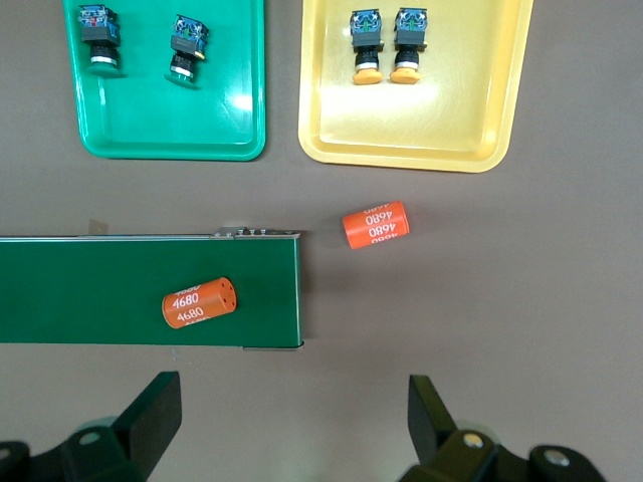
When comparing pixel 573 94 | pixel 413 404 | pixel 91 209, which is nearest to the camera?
pixel 413 404

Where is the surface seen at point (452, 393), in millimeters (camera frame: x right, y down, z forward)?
(199, 233, 599)

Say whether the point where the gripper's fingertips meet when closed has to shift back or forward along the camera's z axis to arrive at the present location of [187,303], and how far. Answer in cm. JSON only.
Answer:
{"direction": "forward", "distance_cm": 32.2}

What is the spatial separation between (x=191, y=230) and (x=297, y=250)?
0.17 metres

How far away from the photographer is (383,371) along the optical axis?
597 millimetres

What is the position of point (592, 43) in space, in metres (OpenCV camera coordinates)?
(0.330, -0.245, 0.474)

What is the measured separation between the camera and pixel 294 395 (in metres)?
0.62

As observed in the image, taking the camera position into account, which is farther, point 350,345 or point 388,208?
point 350,345

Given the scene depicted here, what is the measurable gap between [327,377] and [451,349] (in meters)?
0.20

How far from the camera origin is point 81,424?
2.160 feet

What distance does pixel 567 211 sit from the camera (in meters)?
0.52

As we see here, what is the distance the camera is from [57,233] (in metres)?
0.58

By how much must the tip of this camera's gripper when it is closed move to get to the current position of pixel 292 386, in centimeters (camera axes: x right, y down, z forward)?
(-3.9, 16.7, 45.0)

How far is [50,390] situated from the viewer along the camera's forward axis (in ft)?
2.12

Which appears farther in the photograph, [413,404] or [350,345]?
[350,345]

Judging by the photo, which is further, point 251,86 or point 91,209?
point 91,209

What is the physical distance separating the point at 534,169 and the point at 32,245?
675mm

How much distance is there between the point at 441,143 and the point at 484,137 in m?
0.06

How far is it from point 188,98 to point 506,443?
0.70m

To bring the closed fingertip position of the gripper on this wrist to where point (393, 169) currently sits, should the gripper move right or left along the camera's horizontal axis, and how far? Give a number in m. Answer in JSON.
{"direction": "right", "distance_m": 0.104}

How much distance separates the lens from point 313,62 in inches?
19.33

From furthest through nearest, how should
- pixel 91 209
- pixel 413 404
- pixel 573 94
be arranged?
1. pixel 91 209
2. pixel 573 94
3. pixel 413 404

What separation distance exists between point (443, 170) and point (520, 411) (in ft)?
1.30

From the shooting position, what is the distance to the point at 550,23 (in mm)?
472

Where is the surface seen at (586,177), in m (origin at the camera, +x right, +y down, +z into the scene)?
(0.348, -0.087, 0.512)

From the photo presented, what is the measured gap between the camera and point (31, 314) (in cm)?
53.4

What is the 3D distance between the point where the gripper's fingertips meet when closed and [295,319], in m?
0.36
